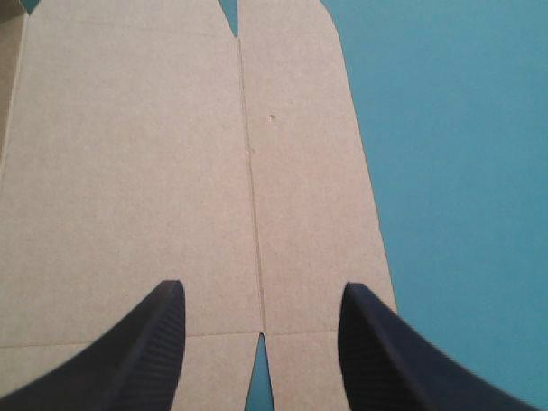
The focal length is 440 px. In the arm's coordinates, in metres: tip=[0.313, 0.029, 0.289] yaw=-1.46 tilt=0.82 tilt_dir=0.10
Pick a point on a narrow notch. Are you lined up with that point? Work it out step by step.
Narrow notch: pixel (259, 370)
Spot straight below the gripper: (255, 376)
Error right in the image ≈ 0.002 m
Error up in the image ≈ 0.004 m
Image right, in the arm's axes = (cos(yaw), sin(yaw)) = (cos(-1.46), sin(-1.46)) = (0.111, -0.994)
Image up, in the arm's axes = (-sin(yaw), cos(yaw)) = (0.994, 0.111)
Move = error right × image right + error up × image up = 0.002 × (0.111, -0.994) + 0.004 × (0.994, 0.111) = (0.004, -0.002) m
Goal = tip + move = (0.313, 0.029) + (0.004, -0.002) = (0.317, 0.027) m
Distance to move = √(0.004² + (-0.002)²) = 0.004 m
Lined up (within 0.02 m)? 0.004 < 0.02, so yes
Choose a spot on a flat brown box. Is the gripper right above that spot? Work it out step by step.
Flat brown box: pixel (133, 181)
Spot straight below the gripper: (255, 376)
Error right in the image ≈ -0.099 m
Error up in the image ≈ 0.141 m
Image right, in the arm's axes = (cos(yaw), sin(yaw)) = (cos(-1.46), sin(-1.46)) = (0.111, -0.994)
Image up, in the arm's axes = (-sin(yaw), cos(yaw)) = (0.994, 0.111)
Move = error right × image right + error up × image up = -0.099 × (0.111, -0.994) + 0.141 × (0.994, 0.111) = (0.129, 0.114) m
Goal = tip + move = (0.313, 0.029) + (0.129, 0.114) = (0.442, 0.143) m
Distance to move = √(0.129² + 0.114²) = 0.172 m
Lined up (within 0.02 m)? 0.172 ≥ 0.02, so no
